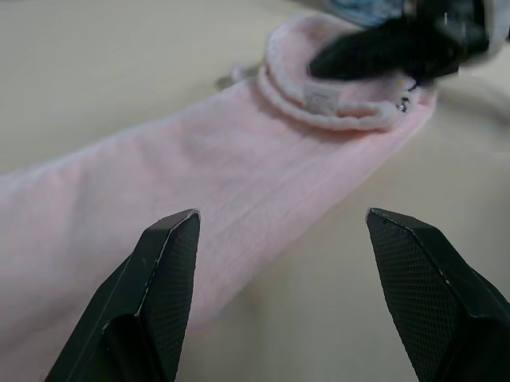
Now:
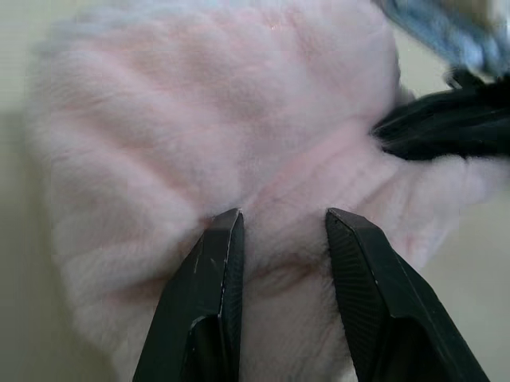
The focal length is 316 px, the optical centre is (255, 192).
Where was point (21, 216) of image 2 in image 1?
out of view
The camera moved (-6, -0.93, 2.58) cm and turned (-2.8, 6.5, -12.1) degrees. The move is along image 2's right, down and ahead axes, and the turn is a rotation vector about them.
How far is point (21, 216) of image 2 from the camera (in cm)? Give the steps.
Same point in image 1: out of view, so can't triangulate
Depth ~ 7.9 cm
